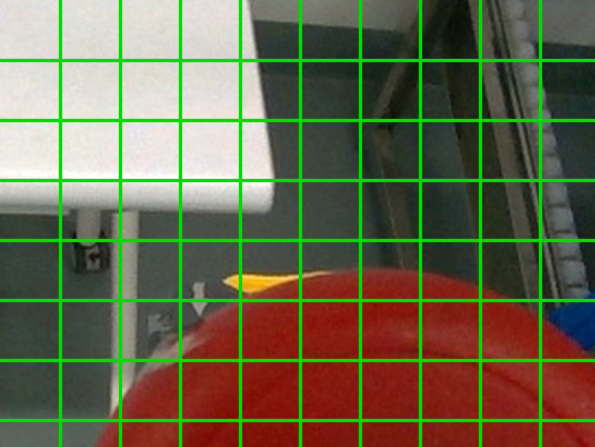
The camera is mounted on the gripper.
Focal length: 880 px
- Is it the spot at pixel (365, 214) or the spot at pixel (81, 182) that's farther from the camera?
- The spot at pixel (365, 214)
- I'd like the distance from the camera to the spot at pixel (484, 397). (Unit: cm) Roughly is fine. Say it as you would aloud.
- Six centimetres
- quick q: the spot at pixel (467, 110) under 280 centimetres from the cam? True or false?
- True
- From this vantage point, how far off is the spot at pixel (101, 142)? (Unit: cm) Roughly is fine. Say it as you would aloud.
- Forty-two centimetres
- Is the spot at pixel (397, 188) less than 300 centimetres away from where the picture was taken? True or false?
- True
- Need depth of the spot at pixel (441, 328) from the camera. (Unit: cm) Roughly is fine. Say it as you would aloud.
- Six centimetres
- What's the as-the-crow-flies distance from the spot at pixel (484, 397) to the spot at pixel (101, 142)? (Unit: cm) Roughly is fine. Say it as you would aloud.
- Thirty-eight centimetres
